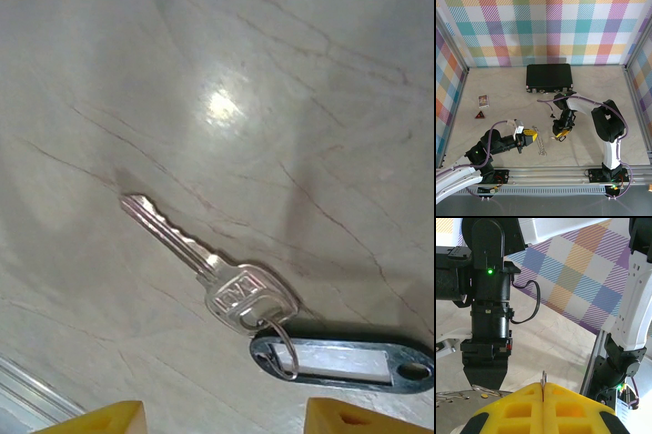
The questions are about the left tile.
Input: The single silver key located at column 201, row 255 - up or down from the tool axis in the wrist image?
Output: up
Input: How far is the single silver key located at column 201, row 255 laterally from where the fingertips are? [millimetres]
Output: left 6 millimetres
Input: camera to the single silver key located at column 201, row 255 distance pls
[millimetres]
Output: ~114 millimetres
